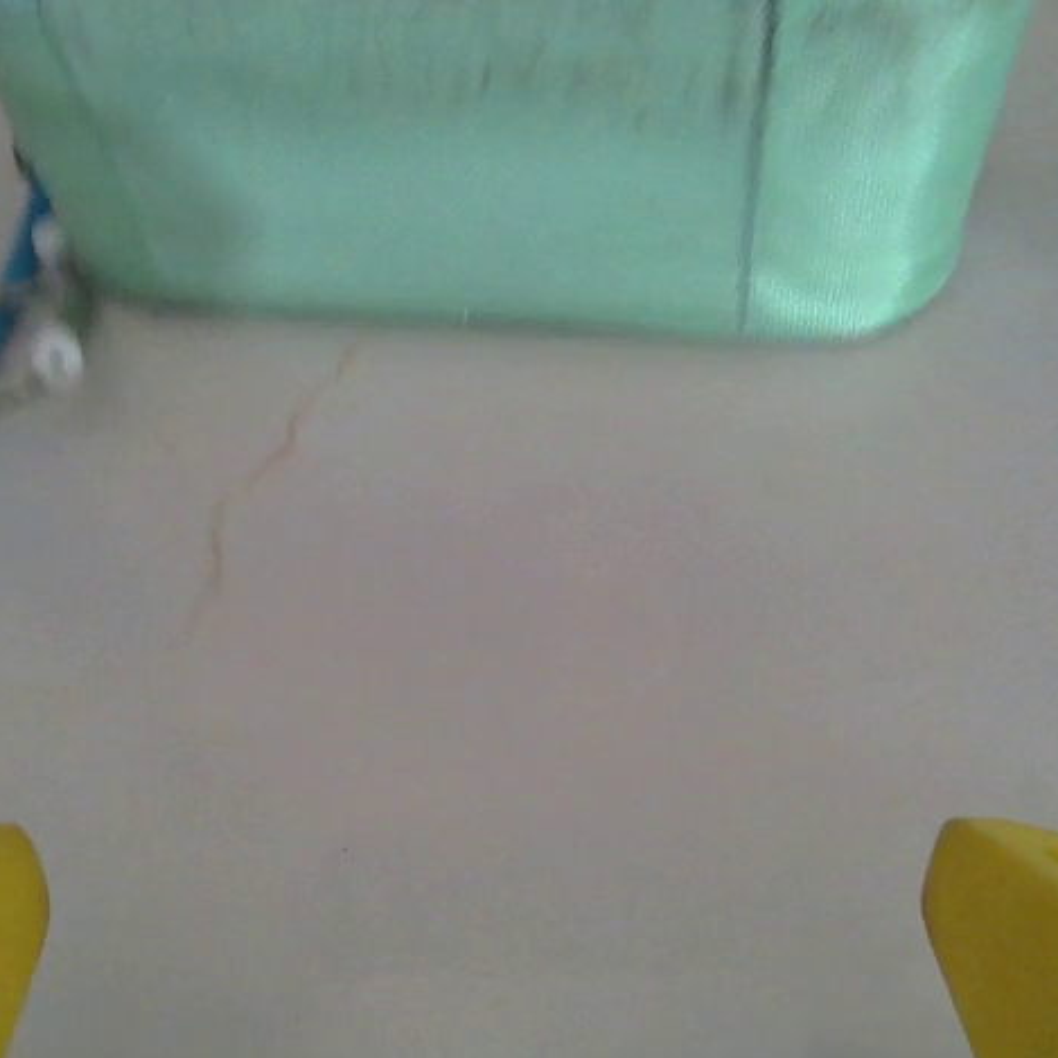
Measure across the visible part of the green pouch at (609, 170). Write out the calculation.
True span ≈ 23.5 cm
Edge pixels: (28, 170), (977, 170)
Span in pixels = 977 - 28 = 949 px
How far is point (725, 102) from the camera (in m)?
0.170
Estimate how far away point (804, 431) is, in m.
0.191
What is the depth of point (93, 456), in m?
0.218
